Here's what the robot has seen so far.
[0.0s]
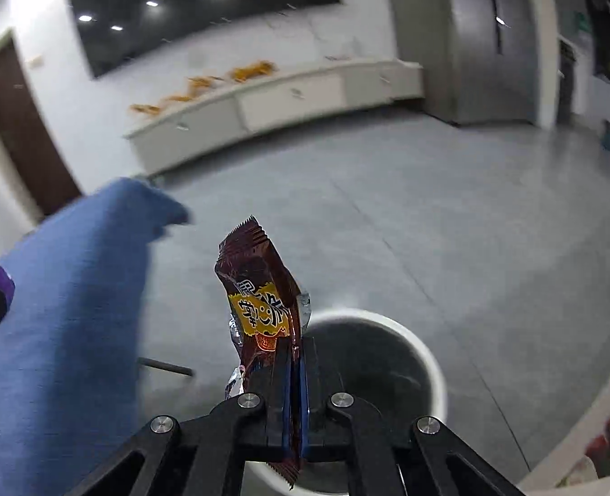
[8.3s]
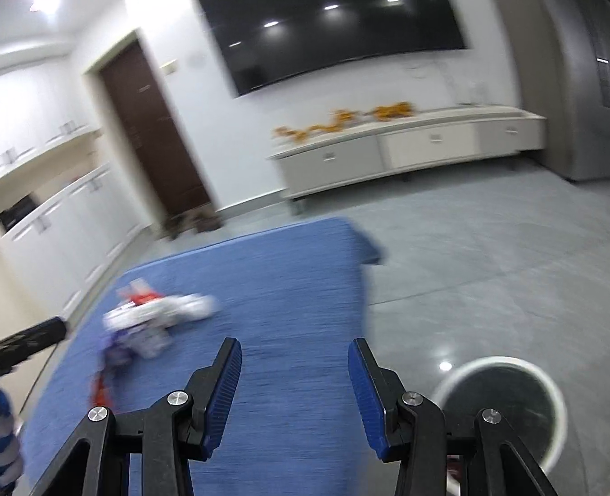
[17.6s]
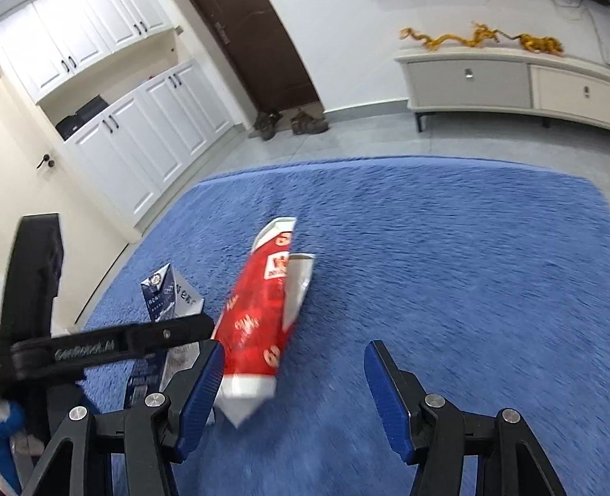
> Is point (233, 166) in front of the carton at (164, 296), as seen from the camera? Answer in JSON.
{"result": false}
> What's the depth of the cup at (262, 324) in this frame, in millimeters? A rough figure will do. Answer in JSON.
{"result_mm": 144}
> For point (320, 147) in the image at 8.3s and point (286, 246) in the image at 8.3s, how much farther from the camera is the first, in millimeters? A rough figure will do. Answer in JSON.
{"result_mm": 1007}
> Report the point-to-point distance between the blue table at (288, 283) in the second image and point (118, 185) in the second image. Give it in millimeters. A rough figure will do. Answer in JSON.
{"result_mm": 2812}
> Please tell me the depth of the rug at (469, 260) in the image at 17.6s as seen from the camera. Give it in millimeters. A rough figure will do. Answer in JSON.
{"result_mm": 165}
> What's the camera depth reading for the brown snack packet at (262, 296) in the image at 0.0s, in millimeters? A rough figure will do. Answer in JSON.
{"result_mm": 109}
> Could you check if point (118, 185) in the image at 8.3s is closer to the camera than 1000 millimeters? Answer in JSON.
{"result": false}
